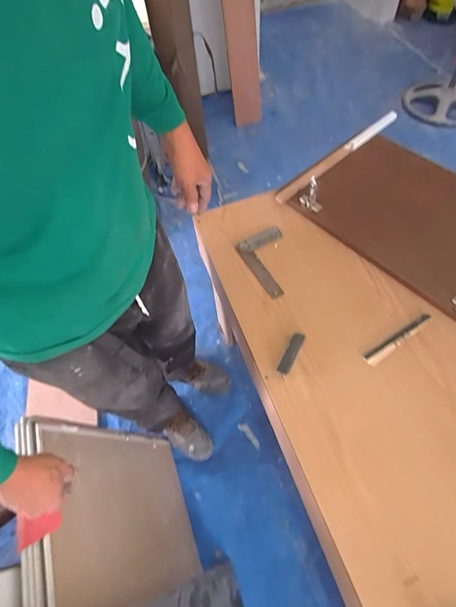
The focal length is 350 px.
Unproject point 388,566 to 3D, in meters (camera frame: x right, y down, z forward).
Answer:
(0.260, 0.427, 0.560)

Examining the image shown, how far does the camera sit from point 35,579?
0.601 metres

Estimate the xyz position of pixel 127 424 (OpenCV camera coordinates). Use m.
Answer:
(-0.372, 0.446, 1.274)

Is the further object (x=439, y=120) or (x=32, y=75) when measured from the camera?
(x=439, y=120)

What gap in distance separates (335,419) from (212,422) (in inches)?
27.43

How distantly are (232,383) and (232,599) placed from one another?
0.652 m

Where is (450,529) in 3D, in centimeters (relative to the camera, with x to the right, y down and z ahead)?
(37.4, 37.9, 57.9)

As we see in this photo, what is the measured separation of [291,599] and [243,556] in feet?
0.584

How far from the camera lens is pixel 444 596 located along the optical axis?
1.769ft

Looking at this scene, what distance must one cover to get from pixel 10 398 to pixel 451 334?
1.545 meters

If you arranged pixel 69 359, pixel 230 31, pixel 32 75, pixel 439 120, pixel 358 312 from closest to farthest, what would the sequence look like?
pixel 32 75, pixel 69 359, pixel 358 312, pixel 230 31, pixel 439 120

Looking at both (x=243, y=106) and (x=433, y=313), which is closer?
(x=433, y=313)

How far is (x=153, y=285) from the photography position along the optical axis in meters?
0.644

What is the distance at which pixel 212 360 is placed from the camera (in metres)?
1.440

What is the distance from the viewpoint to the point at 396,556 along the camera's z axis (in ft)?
1.860

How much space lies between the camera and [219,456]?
122.7 cm

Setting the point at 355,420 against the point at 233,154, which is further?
the point at 233,154

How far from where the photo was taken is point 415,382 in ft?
2.316

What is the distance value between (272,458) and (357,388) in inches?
24.41

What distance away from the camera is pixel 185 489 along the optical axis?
1182 mm

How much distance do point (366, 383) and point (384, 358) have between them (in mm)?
70

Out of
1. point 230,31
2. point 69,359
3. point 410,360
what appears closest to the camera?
point 69,359

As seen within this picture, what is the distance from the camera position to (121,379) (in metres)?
0.654
